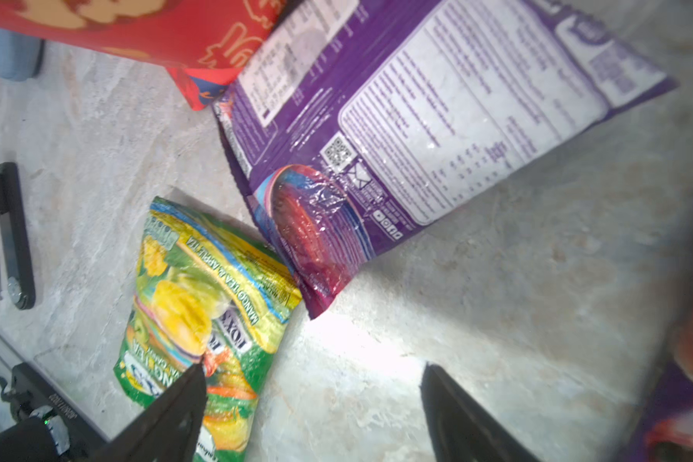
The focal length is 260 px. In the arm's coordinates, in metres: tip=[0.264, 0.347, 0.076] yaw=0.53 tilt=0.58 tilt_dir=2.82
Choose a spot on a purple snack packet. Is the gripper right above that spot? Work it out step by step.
Purple snack packet: at (389, 104)
Spot straight below the gripper: (354, 319)
Error right in the picture ≈ 0.025 m
Error up in the picture ≈ 0.094 m
Picture right, in the arm's axes = (cos(yaw), sin(yaw)) = (cos(0.53), sin(0.53)) = (0.863, 0.506)
Picture up, in the arm's axes = (-sin(yaw), cos(yaw)) = (-0.506, 0.863)
Move = error right * picture right + error up * picture up = 0.025 * (0.863, 0.506) + 0.094 * (-0.506, 0.863) = (-0.026, 0.094) m
Target = tip + move = (0.264, 0.347) + (-0.026, 0.094) = (0.238, 0.441) m
Length of the move = sqrt((-0.026)^2 + 0.094^2) = 0.098 m
Lined up (within 0.02 m)? 0.098 >= 0.02, so no
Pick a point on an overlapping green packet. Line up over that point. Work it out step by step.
Overlapping green packet: at (217, 295)
Spot straight below the gripper: (354, 319)
Error right in the picture ≈ -0.080 m
Error up in the picture ≈ 0.012 m
Picture right, in the arm's axes = (cos(yaw), sin(yaw)) = (cos(0.53), sin(0.53)) = (0.863, 0.506)
Picture up, in the arm's axes = (-sin(yaw), cos(yaw)) = (-0.506, 0.863)
Move = error right * picture right + error up * picture up = -0.080 * (0.863, 0.506) + 0.012 * (-0.506, 0.863) = (-0.075, -0.030) m
Target = tip + move = (0.264, 0.347) + (-0.075, -0.030) = (0.189, 0.317) m
Length of the move = sqrt((-0.075)^2 + (-0.030)^2) = 0.081 m
Lined up before moving (within 0.02 m)? 0.081 >= 0.02, so no
